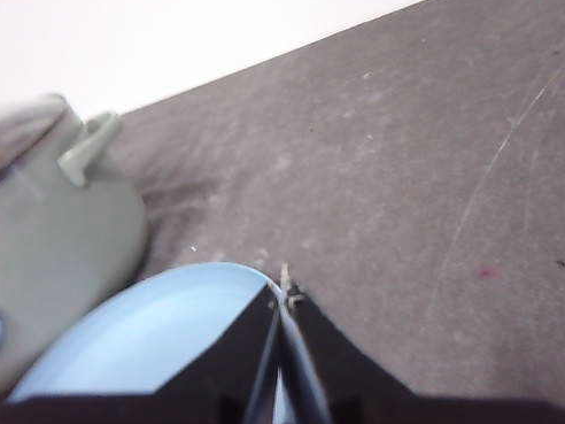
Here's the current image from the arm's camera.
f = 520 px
3D distance between the surface at (x=503, y=38) and the surface at (x=439, y=39): 3.2 in.
sensor-to-surface at (x=503, y=38) distance: 19.8 in.
measured depth of the surface at (x=431, y=263): 12.2 in.
more remote of the surface at (x=439, y=39) and the surface at (x=346, y=331): The surface at (x=439, y=39).
camera depth of the surface at (x=111, y=346): 14.2 in.
